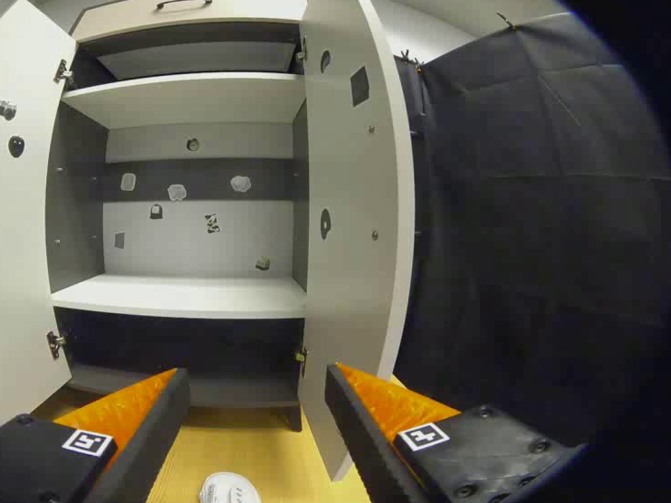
1. Which one's nearer, pixel (421, 385) or pixel (77, 109)? Tell me briefly.
I'd say pixel (77, 109).
2. Which would the camera see as farther away: pixel (177, 38) or pixel (407, 424)? Tell me briefly.
Farther: pixel (177, 38)
3. Pixel (416, 268): how much farther than pixel (190, 218)? Tell me briefly.
Just about 58.0 centimeters.
4. How far away from the viewer does pixel (149, 232) sit? Tell me briefly.
The camera is 61.4 centimeters from pixel (149, 232).
